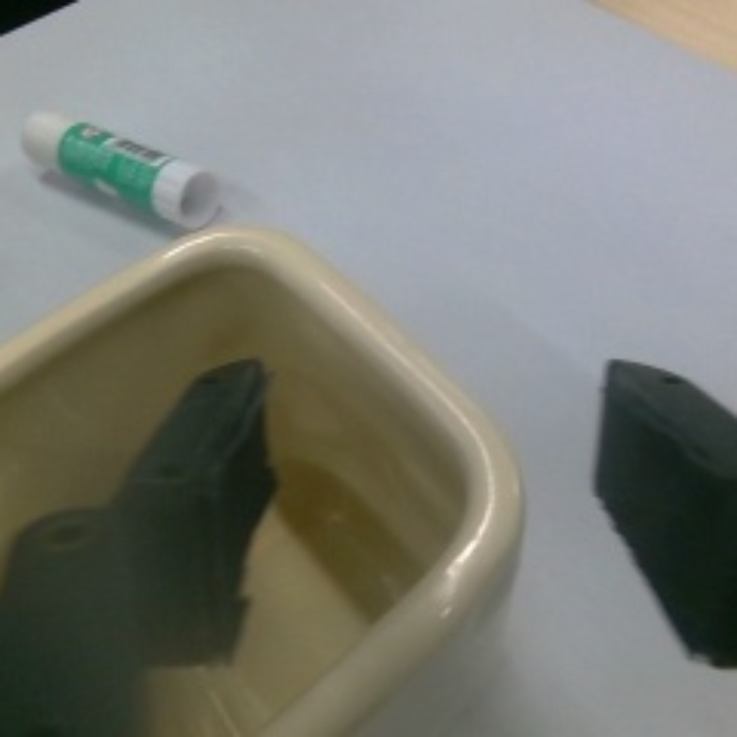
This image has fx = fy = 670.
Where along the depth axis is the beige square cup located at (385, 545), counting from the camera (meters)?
0.190 m.
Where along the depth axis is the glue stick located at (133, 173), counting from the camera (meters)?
0.265 m.
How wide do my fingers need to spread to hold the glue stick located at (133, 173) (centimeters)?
2.4 cm.
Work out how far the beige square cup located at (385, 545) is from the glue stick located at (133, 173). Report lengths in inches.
7.0 in.
